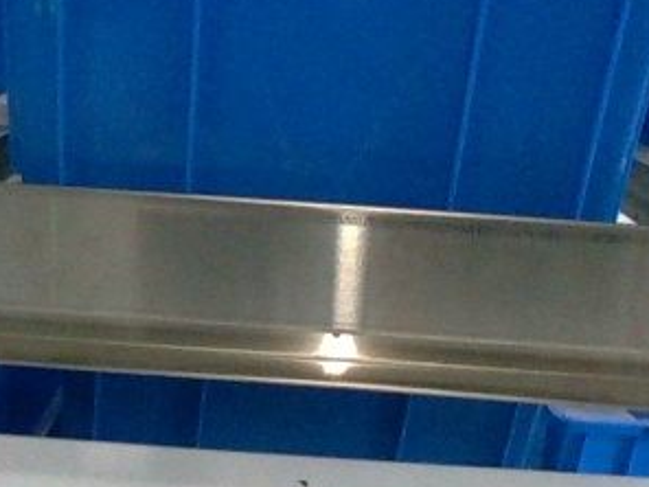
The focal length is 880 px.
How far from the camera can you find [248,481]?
19.66 inches

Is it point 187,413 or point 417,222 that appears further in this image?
point 187,413

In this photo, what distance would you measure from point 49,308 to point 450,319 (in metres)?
0.202

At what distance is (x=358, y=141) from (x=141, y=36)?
0.116 meters

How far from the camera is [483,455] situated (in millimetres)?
792

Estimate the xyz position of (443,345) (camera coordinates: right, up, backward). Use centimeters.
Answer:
(6.0, -5.3, -45.7)

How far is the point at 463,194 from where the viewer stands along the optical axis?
463 millimetres

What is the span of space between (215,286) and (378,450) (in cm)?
40.9

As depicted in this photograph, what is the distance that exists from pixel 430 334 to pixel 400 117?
0.109 metres

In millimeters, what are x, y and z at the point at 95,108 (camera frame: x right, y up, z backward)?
(-113, 66, -433)

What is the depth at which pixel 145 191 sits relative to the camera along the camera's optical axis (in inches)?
16.56

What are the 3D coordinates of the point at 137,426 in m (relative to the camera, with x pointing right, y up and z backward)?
(-0.171, -0.168, -0.787)

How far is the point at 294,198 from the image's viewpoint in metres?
0.455

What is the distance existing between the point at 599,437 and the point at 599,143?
0.616 meters

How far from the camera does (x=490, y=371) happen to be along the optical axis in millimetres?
464

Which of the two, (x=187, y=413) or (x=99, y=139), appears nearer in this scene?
(x=99, y=139)

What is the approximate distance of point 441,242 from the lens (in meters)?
0.433

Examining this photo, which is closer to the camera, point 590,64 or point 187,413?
point 590,64

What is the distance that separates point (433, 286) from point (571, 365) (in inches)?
3.50

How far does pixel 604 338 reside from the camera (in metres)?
0.461

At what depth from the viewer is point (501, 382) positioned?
467 millimetres
